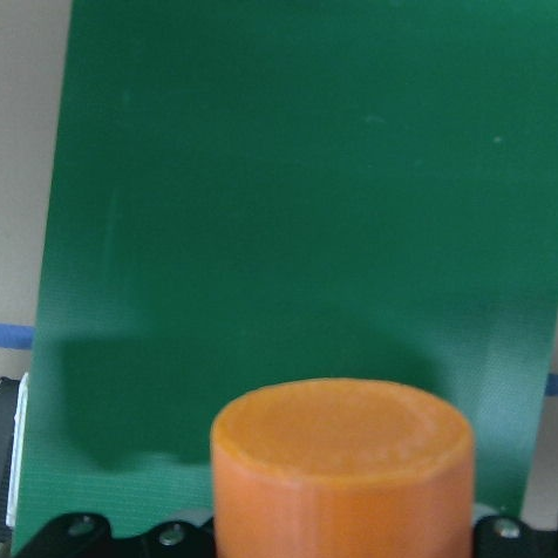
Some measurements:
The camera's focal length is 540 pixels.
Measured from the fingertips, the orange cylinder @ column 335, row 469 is 5.7 centimeters away.
